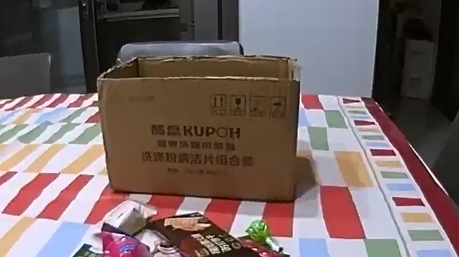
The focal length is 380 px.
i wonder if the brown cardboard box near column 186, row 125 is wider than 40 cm no
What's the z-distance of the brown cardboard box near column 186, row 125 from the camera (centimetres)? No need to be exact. 43 cm
